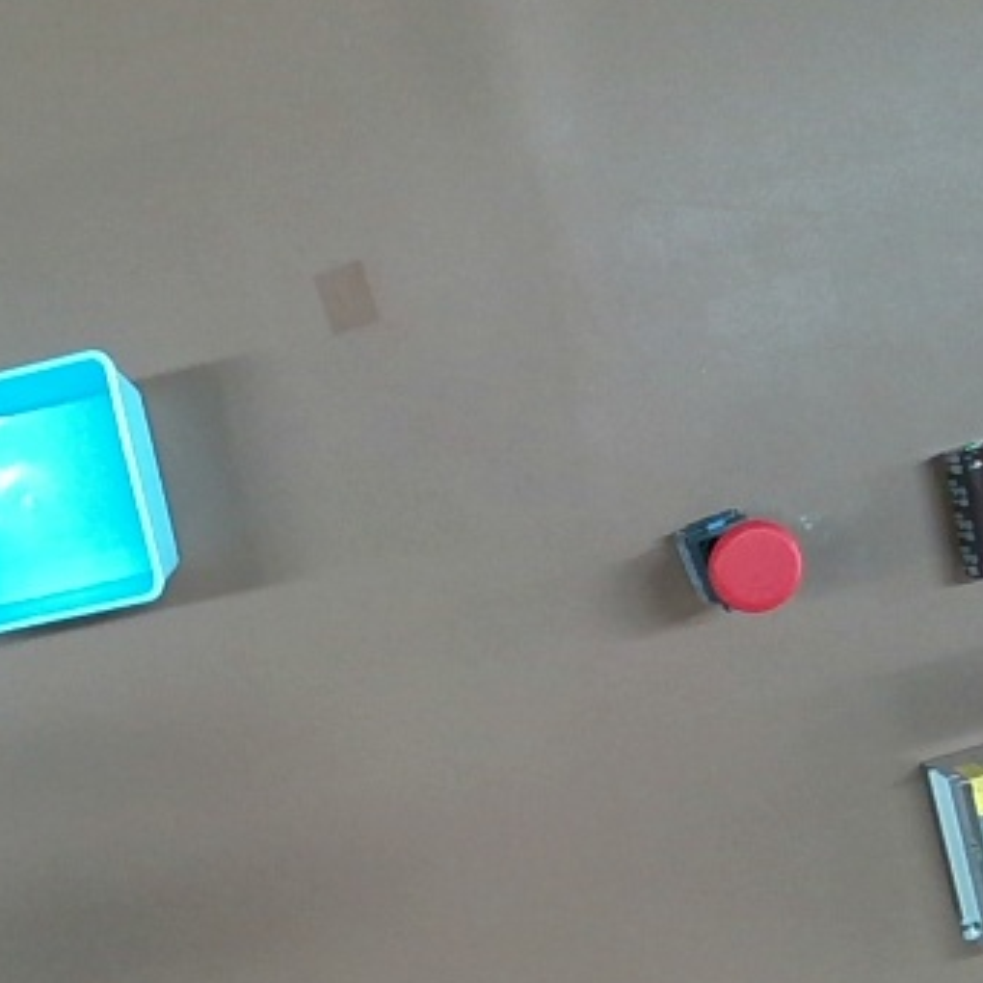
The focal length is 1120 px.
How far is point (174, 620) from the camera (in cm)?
55.5
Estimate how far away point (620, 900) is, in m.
0.565
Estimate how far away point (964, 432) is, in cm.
52.7
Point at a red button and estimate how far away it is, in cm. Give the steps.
Position in the image: (756, 562)
Edges: (709, 566), (802, 566)
Size in the image = 802 - 709 = 93 px
Physical size ~ 3.8 cm
Depth = focal length * physical size / size in the image = 1120 * 3.8 / 93 = 45.8 cm
